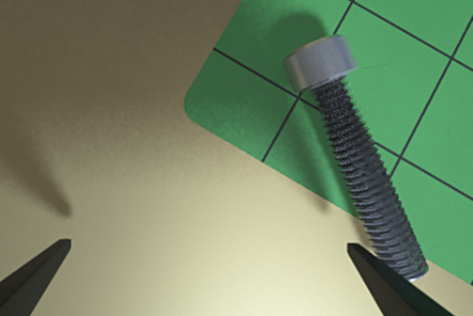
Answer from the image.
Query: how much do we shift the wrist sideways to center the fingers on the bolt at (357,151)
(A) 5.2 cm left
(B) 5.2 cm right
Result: (B) 5.2 cm right
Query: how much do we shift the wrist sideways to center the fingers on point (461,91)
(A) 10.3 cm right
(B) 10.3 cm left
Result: (A) 10.3 cm right
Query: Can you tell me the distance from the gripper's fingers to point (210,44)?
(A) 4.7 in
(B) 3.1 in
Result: (B) 3.1 in
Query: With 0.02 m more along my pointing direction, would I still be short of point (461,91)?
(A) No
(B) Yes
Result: (B) Yes
